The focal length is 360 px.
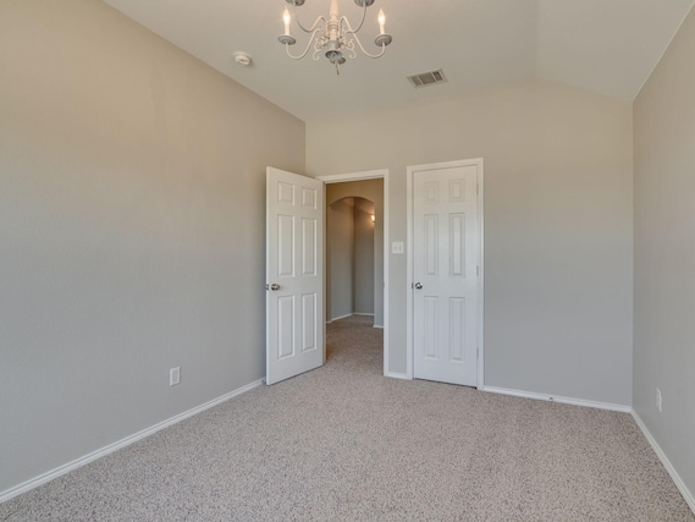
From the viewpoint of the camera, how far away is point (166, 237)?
2.59m

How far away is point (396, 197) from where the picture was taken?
3555 millimetres

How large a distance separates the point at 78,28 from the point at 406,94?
238cm

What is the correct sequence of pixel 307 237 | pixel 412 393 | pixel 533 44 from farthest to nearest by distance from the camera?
pixel 307 237 > pixel 412 393 > pixel 533 44

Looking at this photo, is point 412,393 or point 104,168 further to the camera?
point 412,393

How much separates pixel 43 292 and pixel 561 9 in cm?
326

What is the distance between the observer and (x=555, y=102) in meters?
2.86

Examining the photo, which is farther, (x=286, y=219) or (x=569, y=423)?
(x=286, y=219)

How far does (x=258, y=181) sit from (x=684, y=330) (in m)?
3.24

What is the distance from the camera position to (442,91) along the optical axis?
3.16m

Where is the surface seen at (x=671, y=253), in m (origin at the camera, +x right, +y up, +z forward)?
(1.82, 0.04, 1.90)

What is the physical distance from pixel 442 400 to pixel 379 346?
191 cm

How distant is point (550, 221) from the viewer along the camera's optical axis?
9.44 ft

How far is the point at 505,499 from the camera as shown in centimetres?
171

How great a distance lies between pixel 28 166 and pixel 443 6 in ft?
8.05

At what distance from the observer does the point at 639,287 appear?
8.02 feet

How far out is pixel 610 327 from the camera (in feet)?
8.78

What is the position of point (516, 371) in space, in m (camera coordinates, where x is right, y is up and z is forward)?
(1.47, -0.96, 3.02)

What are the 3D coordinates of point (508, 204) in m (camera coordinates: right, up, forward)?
(1.41, 0.49, 3.03)

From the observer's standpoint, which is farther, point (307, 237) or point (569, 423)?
point (307, 237)

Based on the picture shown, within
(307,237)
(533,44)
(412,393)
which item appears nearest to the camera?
(533,44)

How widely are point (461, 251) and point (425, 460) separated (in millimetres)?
1833

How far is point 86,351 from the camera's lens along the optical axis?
7.04ft
